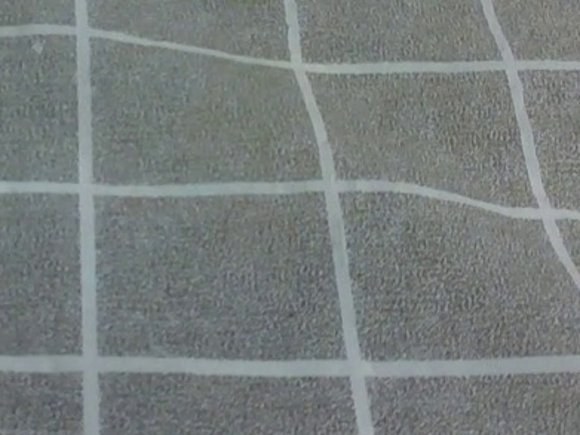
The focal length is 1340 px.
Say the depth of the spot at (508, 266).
About 27.2 centimeters.
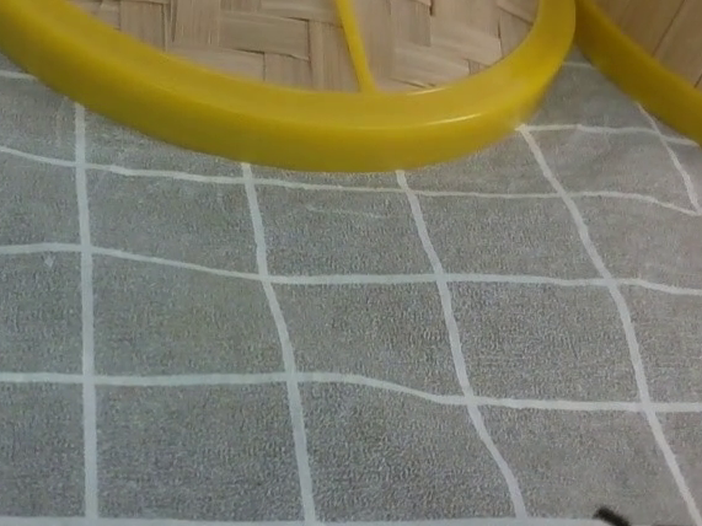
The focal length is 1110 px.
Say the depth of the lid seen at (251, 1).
About 34.7 centimeters.
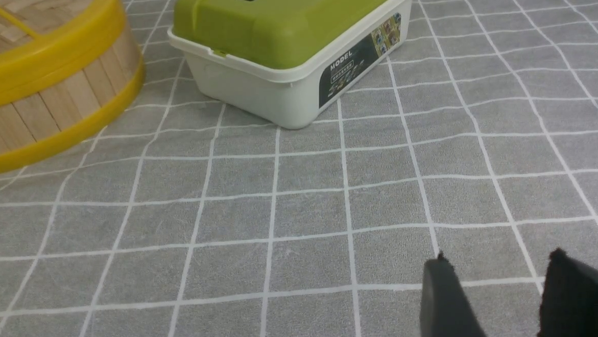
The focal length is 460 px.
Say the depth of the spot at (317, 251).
About 27.1 centimeters.
